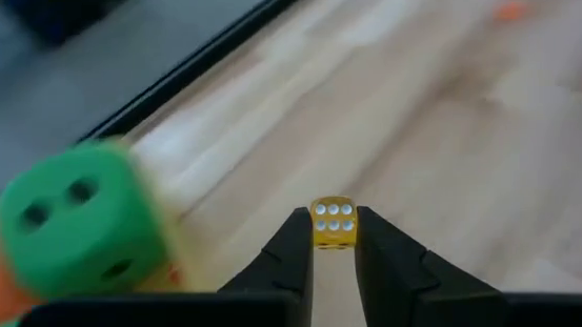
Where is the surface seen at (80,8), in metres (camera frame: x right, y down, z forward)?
(-1.362, -1.003, 2.229)

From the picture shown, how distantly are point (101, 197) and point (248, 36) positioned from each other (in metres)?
0.284

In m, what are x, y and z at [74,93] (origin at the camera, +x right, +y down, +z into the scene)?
(-1.181, -0.385, 1.885)

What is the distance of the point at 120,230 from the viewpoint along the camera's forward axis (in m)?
0.206

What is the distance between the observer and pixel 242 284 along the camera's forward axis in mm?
62

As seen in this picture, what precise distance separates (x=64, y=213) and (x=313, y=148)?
0.190 m

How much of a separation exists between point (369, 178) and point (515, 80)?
6.64 inches

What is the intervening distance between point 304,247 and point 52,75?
2.461 m

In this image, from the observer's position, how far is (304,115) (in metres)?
0.334

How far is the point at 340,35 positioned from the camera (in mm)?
391

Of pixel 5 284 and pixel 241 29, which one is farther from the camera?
pixel 241 29

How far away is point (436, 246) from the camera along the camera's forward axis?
23.8 cm

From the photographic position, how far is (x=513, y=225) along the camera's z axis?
234 mm

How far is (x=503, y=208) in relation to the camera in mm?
242

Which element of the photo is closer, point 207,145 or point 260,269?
point 260,269

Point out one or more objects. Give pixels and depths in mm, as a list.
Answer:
- small yellow die (332, 222): 107 mm

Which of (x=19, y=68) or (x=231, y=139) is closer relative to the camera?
(x=231, y=139)

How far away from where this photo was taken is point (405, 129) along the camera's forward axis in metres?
0.299
